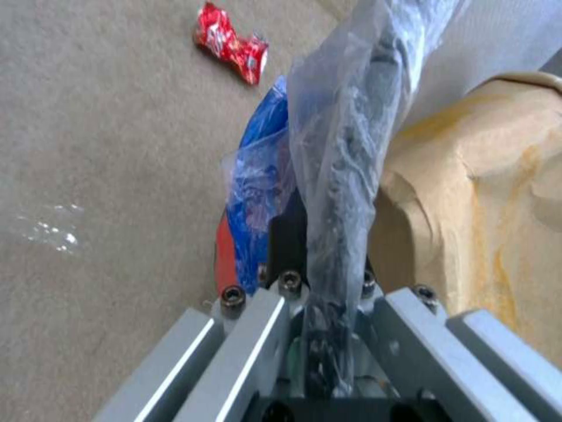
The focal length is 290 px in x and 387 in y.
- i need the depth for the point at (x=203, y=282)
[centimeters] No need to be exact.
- 39 centimeters
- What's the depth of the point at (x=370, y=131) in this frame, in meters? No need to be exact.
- 0.09 meters
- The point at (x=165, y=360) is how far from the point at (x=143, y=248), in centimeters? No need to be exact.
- 33 centimeters
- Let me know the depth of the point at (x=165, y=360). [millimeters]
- 66 millimeters
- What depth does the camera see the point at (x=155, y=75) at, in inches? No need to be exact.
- 17 inches
